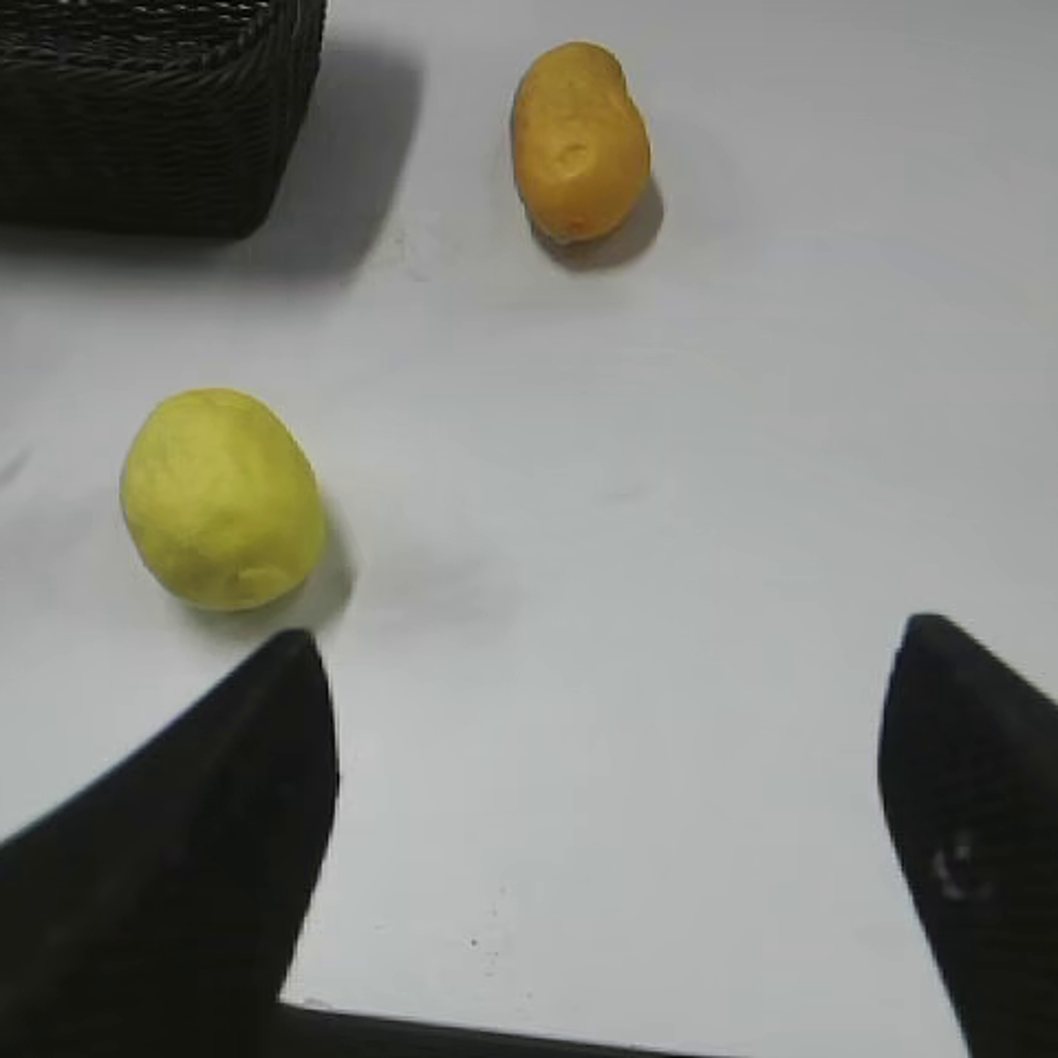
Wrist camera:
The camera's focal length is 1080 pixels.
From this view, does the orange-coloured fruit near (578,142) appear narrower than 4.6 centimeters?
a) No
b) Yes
a)
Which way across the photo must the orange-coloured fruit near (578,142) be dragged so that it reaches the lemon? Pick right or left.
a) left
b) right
a)
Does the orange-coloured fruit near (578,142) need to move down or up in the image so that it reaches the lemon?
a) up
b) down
b)
